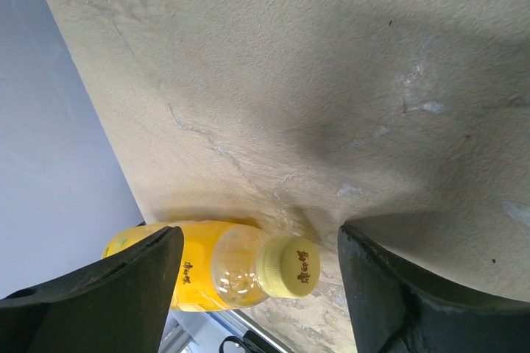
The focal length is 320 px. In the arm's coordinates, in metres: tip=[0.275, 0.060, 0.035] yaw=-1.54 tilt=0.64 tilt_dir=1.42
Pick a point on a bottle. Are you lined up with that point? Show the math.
Bottle: at (244, 266)
Spot straight below the gripper: (289, 199)
Offset right in the image ~ -0.006 m
Offset up in the image ~ -0.029 m
Image right, in the arm's axes = (cos(yaw), sin(yaw)) = (cos(-1.54), sin(-1.54)) = (0.031, -1.000)
Image up, in the arm's axes = (-sin(yaw), cos(yaw)) = (1.000, 0.031)
Move = offset right * image right + offset up * image up = -0.006 * (0.031, -1.000) + (-0.029) * (1.000, 0.031) = (-0.029, 0.005) m
New position = tip + move = (0.275, 0.060) + (-0.029, 0.005) = (0.246, 0.065) m
Distance to move = sqrt((-0.029)**2 + 0.005**2) = 0.029 m
Lined up (within 0.02 m)? 0.029 >= 0.02, so no
